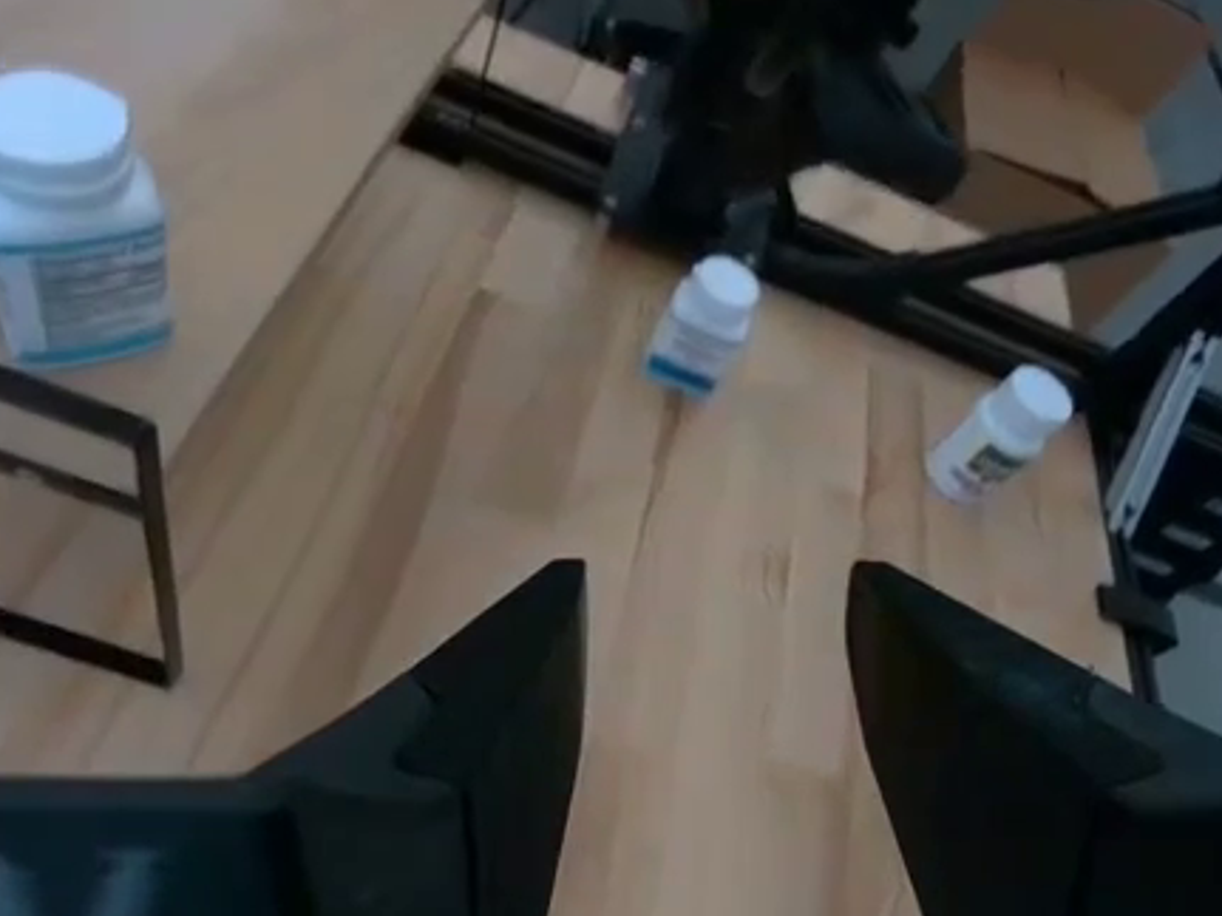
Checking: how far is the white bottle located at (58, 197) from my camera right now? approximately 24.7 centimetres
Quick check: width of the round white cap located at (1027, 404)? approximately 4.3 centimetres
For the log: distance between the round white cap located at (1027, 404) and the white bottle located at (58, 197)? approximately 50.4 centimetres
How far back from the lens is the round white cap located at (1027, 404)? approximately 56.1 centimetres
